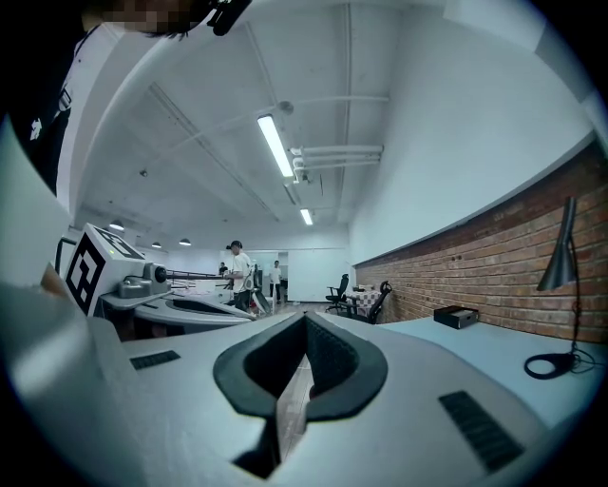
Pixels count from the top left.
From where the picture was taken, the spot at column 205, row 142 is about 2.14 m away.
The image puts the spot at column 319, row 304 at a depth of 5.17 m.
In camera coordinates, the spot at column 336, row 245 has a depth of 5.66 m.
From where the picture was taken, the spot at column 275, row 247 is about 5.80 m away.
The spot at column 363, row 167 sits 2.68 m from the camera.
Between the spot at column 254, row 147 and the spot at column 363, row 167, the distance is 2.26 m.
